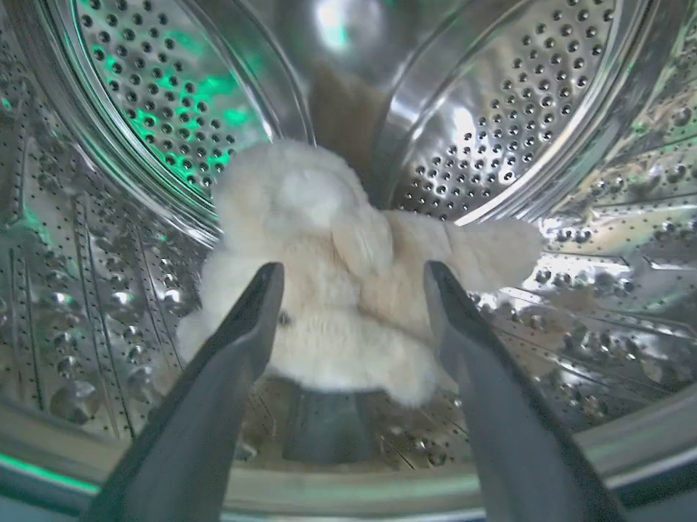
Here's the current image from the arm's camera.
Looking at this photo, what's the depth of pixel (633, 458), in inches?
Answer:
Estimated at 4 in.
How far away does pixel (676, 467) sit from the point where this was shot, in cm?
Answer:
Approximately 10 cm.
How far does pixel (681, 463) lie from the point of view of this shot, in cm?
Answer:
It's roughly 10 cm from the lens.
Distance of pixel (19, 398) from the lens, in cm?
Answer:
Depth: 13 cm.
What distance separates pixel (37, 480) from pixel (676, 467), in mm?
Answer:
I'd say 210 mm.
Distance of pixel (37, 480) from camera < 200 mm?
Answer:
yep
